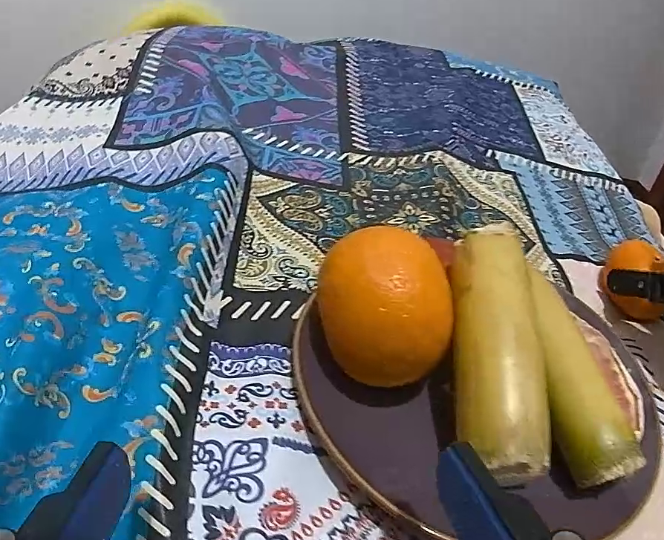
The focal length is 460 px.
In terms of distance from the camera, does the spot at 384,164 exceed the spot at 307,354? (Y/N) Y
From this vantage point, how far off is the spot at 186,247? About 0.214m
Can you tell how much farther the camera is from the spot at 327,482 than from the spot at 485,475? About 0.067m
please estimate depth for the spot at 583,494 About 0.158m
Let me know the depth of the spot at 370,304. About 0.166m
